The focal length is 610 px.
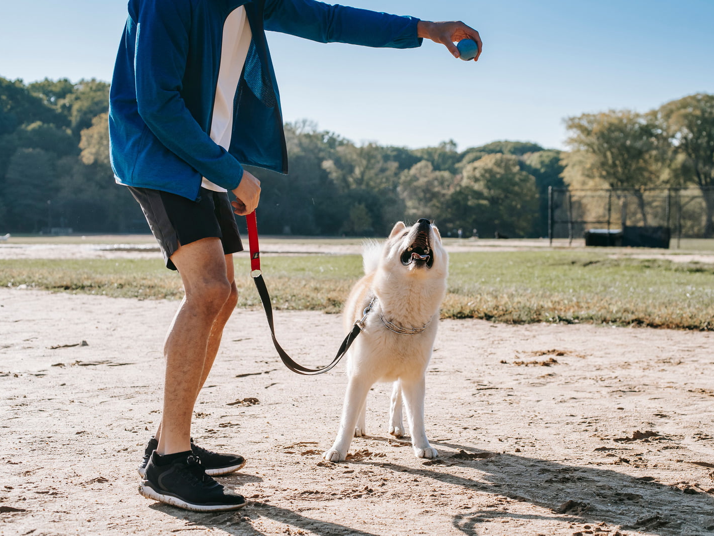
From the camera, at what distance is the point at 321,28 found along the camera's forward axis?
307 cm

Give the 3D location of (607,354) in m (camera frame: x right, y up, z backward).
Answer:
(2.39, -0.82, -5.77)

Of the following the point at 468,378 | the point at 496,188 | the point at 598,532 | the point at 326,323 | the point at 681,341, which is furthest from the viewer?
the point at 496,188

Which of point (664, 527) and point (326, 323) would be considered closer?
point (664, 527)

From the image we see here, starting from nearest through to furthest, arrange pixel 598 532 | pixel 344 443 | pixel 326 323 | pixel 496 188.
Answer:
pixel 598 532 → pixel 344 443 → pixel 326 323 → pixel 496 188

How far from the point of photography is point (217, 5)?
2521 mm

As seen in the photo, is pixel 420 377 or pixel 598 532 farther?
pixel 420 377

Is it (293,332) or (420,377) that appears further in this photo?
(293,332)

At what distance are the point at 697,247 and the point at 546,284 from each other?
21.0m

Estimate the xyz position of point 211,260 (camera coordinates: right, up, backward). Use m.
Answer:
(-0.60, 0.03, -2.54)

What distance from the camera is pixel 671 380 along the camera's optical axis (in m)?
4.74

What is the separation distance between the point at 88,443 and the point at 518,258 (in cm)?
1771

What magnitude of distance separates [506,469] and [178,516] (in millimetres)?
1505

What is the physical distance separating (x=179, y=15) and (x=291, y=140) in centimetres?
6277

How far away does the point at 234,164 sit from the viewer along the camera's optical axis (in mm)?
2452

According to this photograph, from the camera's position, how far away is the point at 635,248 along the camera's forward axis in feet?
83.4

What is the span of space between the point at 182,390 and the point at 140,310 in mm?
6478

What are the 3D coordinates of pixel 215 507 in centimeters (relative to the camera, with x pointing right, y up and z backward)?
(-55, -93, -240)

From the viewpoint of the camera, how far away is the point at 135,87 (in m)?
2.41

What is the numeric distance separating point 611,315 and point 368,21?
5915 millimetres

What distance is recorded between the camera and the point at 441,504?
2501 mm

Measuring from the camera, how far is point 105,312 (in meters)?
8.44

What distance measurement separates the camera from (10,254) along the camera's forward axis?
71.5 ft
